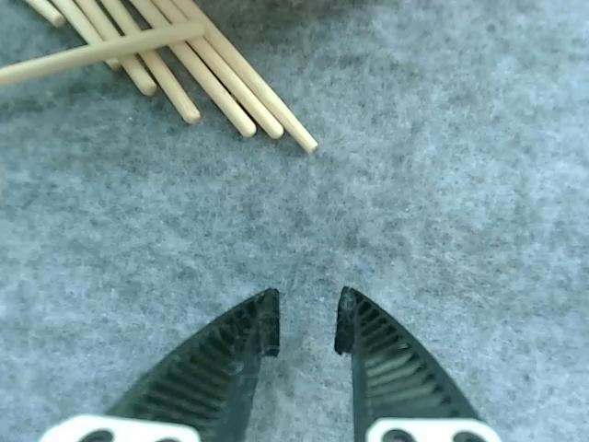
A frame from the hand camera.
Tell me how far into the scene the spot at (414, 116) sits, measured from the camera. 14.9 cm
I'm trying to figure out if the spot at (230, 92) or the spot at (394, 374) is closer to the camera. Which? The spot at (394, 374)
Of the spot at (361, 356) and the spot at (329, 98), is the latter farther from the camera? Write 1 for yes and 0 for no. 1
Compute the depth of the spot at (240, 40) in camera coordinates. 15.0 cm
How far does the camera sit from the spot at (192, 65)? 14.4 cm
